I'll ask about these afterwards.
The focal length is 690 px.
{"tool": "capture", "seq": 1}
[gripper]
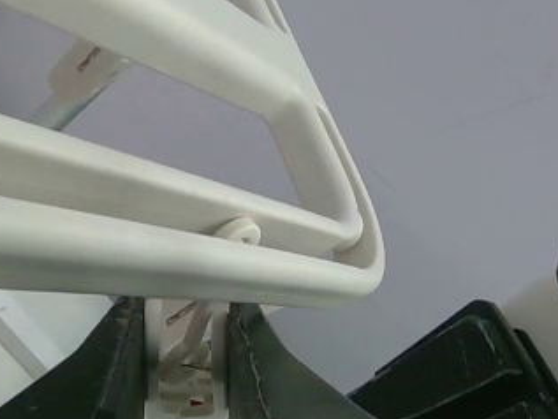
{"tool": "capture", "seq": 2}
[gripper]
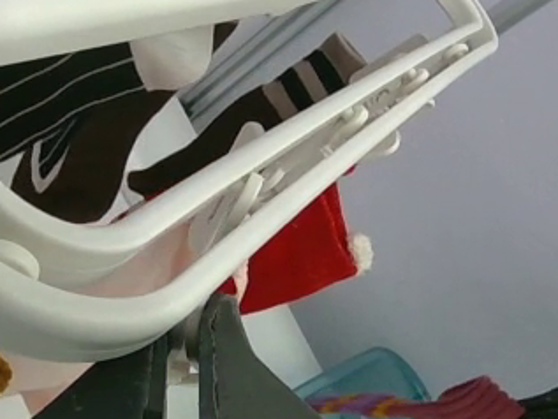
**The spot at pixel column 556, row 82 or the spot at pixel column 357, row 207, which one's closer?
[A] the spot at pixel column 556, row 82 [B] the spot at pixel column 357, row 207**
A

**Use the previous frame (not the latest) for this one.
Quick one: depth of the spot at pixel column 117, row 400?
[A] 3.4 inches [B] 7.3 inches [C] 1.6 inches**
A

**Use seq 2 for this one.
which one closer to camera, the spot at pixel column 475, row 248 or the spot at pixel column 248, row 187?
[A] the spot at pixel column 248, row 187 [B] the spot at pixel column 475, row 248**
A

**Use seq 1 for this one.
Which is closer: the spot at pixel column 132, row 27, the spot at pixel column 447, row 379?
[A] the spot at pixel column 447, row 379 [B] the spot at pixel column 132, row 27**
B

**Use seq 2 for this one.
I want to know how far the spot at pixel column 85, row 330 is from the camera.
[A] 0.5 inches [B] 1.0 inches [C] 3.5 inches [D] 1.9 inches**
C

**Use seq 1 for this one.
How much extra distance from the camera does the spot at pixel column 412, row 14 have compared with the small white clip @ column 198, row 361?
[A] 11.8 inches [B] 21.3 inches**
B

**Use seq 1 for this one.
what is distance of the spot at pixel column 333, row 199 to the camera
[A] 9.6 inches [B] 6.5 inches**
B

